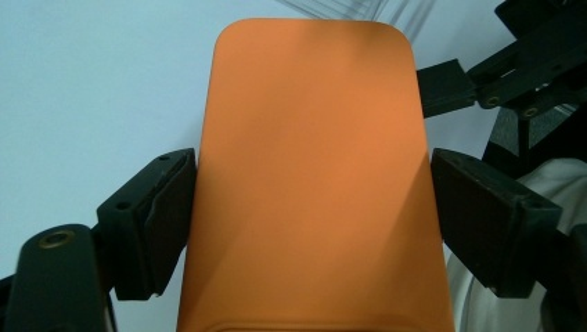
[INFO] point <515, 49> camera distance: 4.9 inches
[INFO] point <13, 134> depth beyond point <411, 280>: 4.9 inches
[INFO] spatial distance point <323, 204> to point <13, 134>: 9.3 inches
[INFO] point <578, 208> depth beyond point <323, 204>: 5.4 inches
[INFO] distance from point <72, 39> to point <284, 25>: 8.6 inches
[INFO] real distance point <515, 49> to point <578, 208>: 6.7 inches
